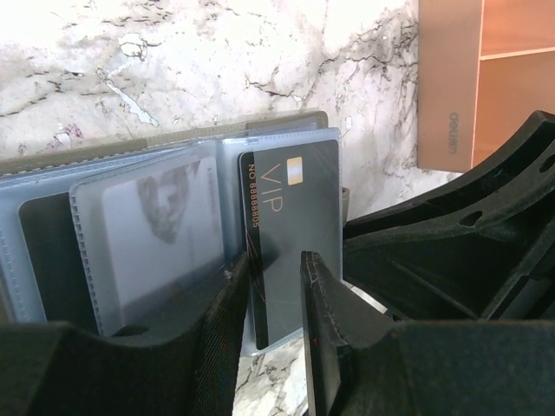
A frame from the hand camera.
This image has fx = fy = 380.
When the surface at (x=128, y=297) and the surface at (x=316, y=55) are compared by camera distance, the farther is the surface at (x=316, y=55).
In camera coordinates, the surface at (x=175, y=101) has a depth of 12.9 centimeters.
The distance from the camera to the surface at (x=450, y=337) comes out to 3.2 centimeters.
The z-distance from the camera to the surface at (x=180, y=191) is 11.7 centimeters.
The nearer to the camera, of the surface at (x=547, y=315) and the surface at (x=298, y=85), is the surface at (x=547, y=315).
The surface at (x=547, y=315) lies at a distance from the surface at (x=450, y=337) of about 14.3 centimeters.
